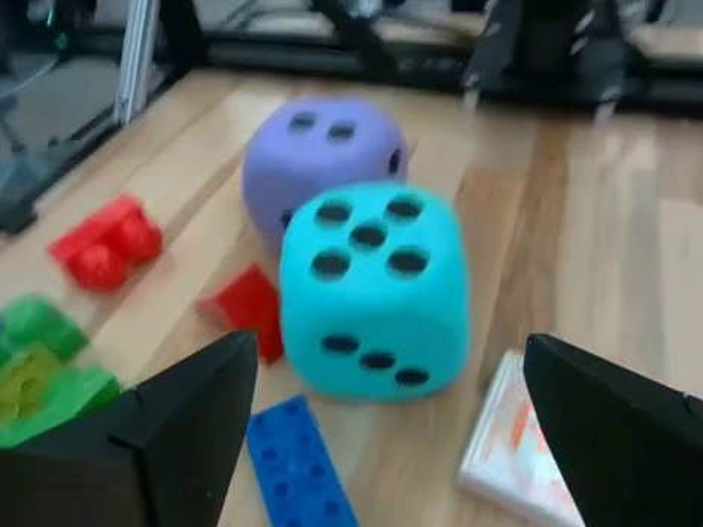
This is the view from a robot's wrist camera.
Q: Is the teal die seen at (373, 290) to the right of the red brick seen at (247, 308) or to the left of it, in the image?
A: Right.
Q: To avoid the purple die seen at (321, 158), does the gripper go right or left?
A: Right.
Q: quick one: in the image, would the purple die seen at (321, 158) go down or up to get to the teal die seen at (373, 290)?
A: Down.
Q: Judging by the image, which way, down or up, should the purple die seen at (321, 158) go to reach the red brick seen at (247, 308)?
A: Down.
